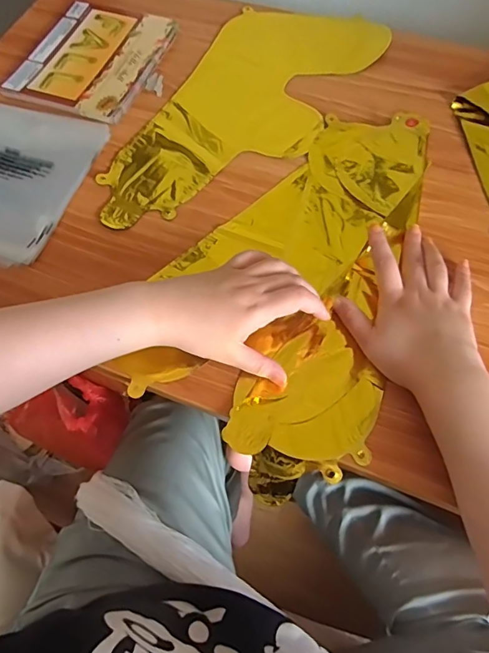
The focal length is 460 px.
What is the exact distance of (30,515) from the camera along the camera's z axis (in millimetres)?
644

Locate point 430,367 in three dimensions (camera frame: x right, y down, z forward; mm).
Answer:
(148, 33, 368)

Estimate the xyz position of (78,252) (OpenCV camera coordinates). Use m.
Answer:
(-0.174, -0.077, 0.481)

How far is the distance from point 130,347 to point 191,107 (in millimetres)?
344

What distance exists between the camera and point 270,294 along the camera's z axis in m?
0.387

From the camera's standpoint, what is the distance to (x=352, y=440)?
389 mm

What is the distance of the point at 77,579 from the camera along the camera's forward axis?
0.530 meters

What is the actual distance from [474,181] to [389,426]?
289mm

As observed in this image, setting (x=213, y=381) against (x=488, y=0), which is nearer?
(x=213, y=381)

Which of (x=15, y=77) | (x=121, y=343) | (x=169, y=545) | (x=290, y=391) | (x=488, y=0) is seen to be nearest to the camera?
(x=121, y=343)

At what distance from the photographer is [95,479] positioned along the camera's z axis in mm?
612

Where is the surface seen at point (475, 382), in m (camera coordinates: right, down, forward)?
(0.175, 0.042, 0.348)

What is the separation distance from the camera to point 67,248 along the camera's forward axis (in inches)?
19.15

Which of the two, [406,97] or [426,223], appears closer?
[426,223]

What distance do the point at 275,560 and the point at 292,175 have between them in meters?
0.812

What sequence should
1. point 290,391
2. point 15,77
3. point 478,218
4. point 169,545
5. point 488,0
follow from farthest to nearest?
point 488,0, point 15,77, point 169,545, point 478,218, point 290,391

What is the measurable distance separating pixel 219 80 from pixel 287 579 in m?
0.922

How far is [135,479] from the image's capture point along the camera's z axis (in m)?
0.585

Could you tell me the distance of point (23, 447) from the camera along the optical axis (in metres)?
1.087

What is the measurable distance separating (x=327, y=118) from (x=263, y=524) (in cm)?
82.5

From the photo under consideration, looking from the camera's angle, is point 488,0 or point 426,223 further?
point 488,0

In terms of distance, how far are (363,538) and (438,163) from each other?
44.8cm

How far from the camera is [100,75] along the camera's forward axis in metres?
0.575
